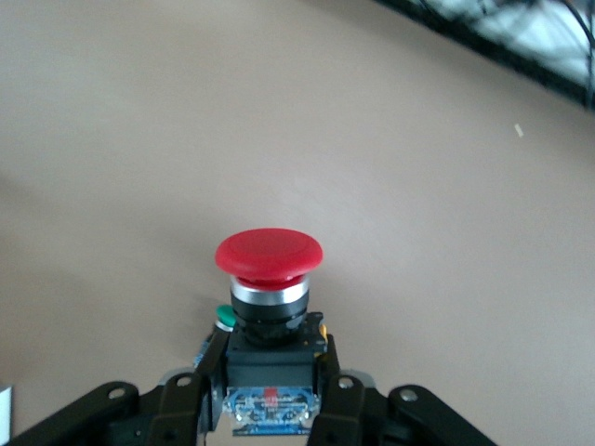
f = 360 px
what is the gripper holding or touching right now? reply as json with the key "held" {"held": "push button switch"}
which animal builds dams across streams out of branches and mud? beavers build dams out of branches and mud.
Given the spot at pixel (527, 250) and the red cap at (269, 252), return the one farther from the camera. spot at pixel (527, 250)
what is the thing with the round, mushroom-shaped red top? it's a push button switch, the kind often used as an emergency stop.
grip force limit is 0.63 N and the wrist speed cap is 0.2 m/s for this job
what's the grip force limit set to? the grip force limit is 0.63 N.
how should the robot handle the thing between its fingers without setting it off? grip it by the sides of its body and keep anything from pressing down on the top.
